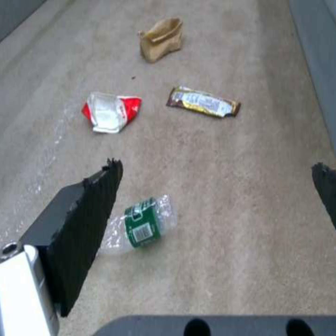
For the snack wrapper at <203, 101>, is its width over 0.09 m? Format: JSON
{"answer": false}
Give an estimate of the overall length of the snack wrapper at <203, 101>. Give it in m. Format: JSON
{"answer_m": 0.208}
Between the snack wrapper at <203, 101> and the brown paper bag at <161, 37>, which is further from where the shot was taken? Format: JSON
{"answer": "brown paper bag"}
